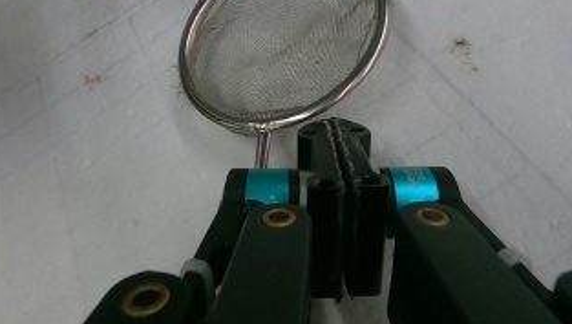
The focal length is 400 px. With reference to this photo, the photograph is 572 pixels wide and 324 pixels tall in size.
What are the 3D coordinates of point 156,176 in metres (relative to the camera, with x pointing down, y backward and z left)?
(0.005, -0.133, 0.043)

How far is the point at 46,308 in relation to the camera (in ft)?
0.414

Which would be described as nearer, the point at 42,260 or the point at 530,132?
the point at 530,132

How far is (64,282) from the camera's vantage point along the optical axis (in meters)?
0.128

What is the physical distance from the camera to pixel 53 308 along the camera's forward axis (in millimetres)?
125

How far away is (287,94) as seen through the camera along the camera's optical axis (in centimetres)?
12.9

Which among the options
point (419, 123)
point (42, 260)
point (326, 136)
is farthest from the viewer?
point (42, 260)

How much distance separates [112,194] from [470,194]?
11.1cm

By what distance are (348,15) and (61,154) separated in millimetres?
118

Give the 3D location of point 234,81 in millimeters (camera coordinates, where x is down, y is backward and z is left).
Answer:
(-28, -138, 18)

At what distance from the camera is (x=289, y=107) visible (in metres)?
0.127

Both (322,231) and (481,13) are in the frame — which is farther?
(481,13)

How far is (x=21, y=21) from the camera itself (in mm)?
194

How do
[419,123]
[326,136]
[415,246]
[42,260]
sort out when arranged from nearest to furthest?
[415,246] → [326,136] → [419,123] → [42,260]

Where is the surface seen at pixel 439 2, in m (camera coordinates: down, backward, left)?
(-0.052, -0.125, -0.050)

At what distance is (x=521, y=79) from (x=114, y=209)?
5.14 inches

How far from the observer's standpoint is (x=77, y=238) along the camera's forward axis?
0.133m

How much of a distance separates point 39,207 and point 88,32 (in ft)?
0.264

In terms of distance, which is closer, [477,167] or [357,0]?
[477,167]

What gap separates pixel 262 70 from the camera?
0.447ft

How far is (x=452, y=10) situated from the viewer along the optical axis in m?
0.123

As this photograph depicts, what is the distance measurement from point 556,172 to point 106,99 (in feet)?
0.492

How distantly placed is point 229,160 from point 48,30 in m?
0.126
